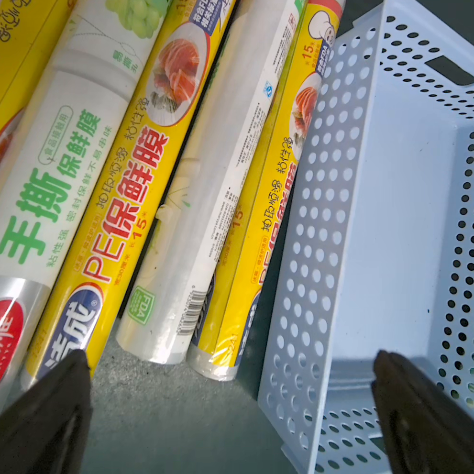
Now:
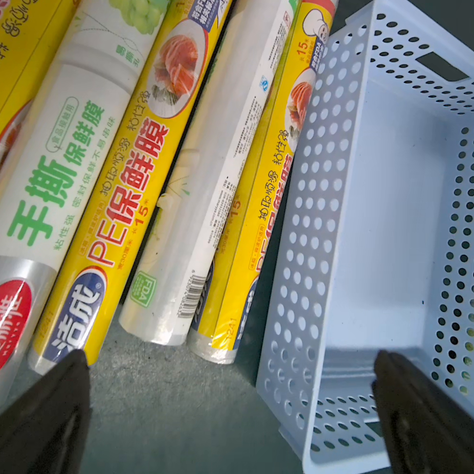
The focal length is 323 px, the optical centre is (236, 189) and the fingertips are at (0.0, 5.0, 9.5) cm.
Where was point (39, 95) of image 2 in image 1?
[31, 103]
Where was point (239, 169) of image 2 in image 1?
[241, 179]
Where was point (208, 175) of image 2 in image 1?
[209, 186]
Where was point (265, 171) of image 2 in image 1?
[269, 180]
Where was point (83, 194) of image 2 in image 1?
[78, 207]
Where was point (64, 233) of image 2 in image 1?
[57, 248]
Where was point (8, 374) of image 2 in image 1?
out of view
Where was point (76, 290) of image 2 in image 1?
[70, 308]
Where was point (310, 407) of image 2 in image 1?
[314, 426]
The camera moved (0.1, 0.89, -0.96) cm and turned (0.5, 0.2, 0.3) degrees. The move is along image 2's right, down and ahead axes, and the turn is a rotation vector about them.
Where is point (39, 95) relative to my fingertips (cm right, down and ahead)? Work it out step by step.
In image 1: (31, 103)
Lens distortion: small
Without the rotation = (31, 103) rotated by (-0.5, -0.2, -0.3) degrees = (29, 107)
Shift in y = 107 - 95 = 12 px
Pixels from centre = 107 - 189 = -82 px
Depth = (focal length × move down - pixels from centre × move ahead) / shift = (323 × 0.89 - (-82) × (-0.96)) / 12 = (287.47 - 78.72) / 12 = 208.75 / 12 = 17.4 cm
Right of the camera ≈ -10.7 cm
Down from the camera ≈ -4.7 cm
From the fingertips = (right, down, depth) - fingertips = (-10.7, -4.7, 17.4) - (0.0, 5.0, 9.5) = (-10.7, -9.7, 7.9) cm
Between the fingers? no
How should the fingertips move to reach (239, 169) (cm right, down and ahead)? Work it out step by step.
In image 1: (241, 179)
Lens distortion: small, but non-square pixels can throw off triangulation
Depth ≈ 23.7 cm
Right of the camera = (x - centre x) × depth / focal length = (239 - 236) × 23.7 / 323 = 0.2 cm
Down from the camera = (y - centre y) × depth / focal length = (169 - 189) × 23.7 / 323 = -1.5 cm
From the fingertips = (right, down, depth) - fingertips = (0.2, -1.5, 23.7) - (0.0, 5.0, 9.5) = (0.2, -6.5, 14.2) cm
Between the fingers? no
